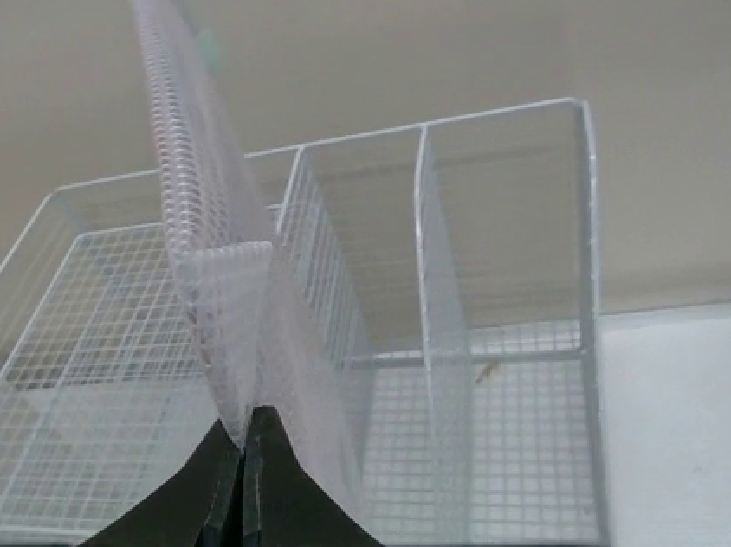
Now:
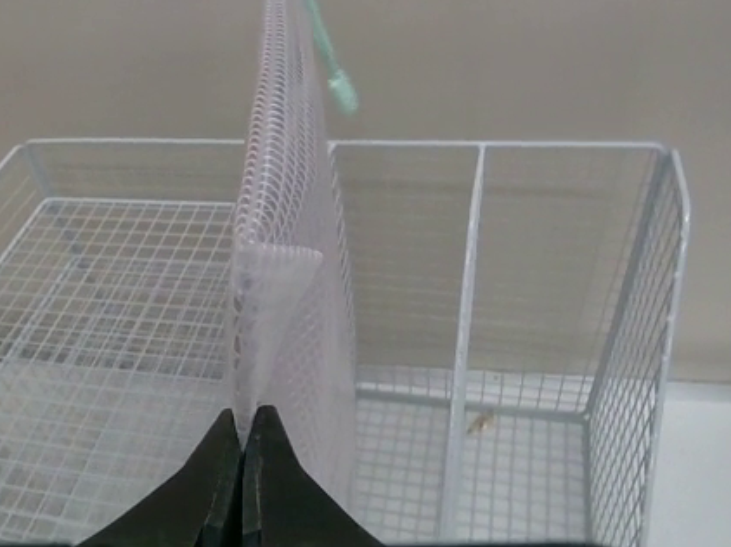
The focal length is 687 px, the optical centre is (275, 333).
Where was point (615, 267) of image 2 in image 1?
[575, 211]
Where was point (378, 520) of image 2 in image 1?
[404, 469]
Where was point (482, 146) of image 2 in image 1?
[424, 126]
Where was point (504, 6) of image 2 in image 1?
[422, 7]
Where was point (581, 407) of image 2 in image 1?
[576, 344]
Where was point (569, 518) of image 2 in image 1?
[574, 443]
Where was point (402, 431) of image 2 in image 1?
[418, 390]
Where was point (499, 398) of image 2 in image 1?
[502, 348]
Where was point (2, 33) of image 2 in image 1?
[22, 104]
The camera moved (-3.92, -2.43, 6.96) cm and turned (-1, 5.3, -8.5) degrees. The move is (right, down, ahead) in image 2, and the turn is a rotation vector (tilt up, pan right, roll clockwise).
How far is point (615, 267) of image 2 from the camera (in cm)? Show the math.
In image 1: (575, 211)
Lens distortion: small
Without the rotation = (575, 211) rotated by (1, -5.3, 8.5) degrees = (518, 243)
Parallax in x = 518 - 615 = -97 px
Pixels from centre = 518 - 275 = 243 px
Depth = (focal length * move right - pixels from centre * move ahead) / parallax = (687 * (-3.92) - 243 * 6.96) / (-97) = (-2693.04 - 1691.28) / (-97) = -4384.32 / (-97) = 45.2 cm
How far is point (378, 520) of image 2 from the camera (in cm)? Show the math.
In image 1: (404, 469)
Lens distortion: small
Without the rotation = (404, 469) rotated by (1, -5.3, 8.5) degrees = (319, 468)
Parallax in x = 319 - 378 = -59 px
Pixels from centre = 319 - 275 = 44 px
Depth = (focal length * move right - pixels from centre * move ahead) / parallax = (687 * (-3.92) - 44 * 6.96) / (-59) = (-2693.04 - 306.24) / (-59) = -2999.28 / (-59) = 50.8 cm
